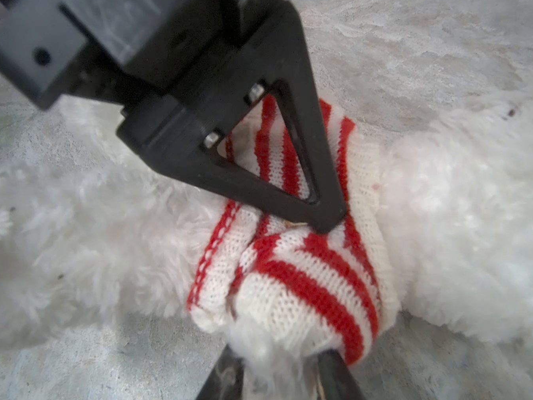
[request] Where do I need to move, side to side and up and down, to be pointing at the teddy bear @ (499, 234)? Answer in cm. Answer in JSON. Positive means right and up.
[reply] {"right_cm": 9, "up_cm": 3}
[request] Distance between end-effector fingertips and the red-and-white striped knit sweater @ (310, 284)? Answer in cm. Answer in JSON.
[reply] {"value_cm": 3}
